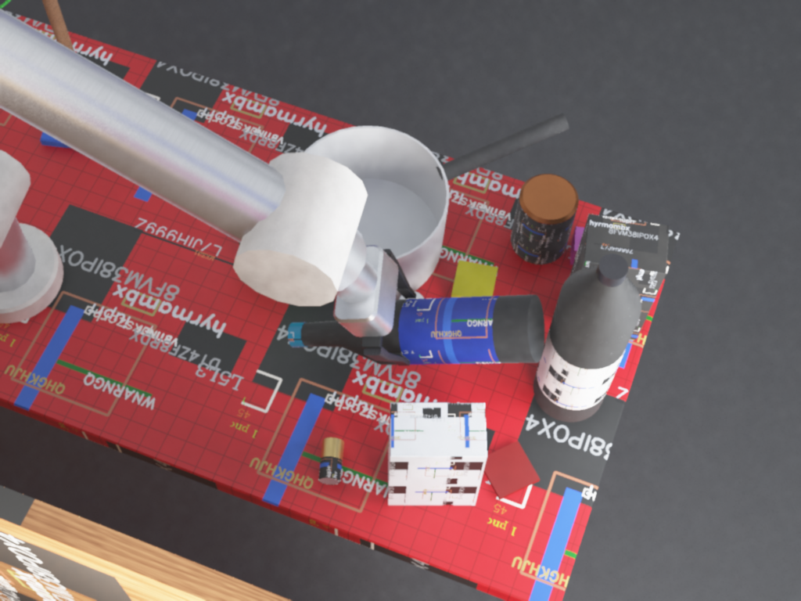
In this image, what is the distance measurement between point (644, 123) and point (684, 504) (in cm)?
79.3

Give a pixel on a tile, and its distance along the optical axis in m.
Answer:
[509, 470], 1.432 m

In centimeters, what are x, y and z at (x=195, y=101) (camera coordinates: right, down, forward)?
(-28.5, -27.8, 167.9)

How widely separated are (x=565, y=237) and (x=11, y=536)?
0.872 m

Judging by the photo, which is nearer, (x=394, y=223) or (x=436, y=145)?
(x=394, y=223)

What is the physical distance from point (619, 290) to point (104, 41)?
1.593 meters

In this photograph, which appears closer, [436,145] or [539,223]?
[539,223]

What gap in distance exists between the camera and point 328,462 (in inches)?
55.56

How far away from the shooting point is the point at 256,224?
42.95 inches

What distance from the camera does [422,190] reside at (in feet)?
5.216

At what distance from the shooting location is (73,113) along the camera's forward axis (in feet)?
3.469

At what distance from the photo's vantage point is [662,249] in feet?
4.538

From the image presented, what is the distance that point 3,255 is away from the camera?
1430 millimetres

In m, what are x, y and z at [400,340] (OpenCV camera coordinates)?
(0.000, 0.045, 1.360)

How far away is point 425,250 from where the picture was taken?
146.8cm

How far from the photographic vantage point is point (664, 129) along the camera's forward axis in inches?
94.99

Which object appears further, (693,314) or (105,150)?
(693,314)

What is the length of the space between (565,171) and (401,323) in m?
1.087

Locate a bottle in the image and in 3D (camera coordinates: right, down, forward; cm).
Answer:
[447, 331], at (5.2, 3.4, 134.0)
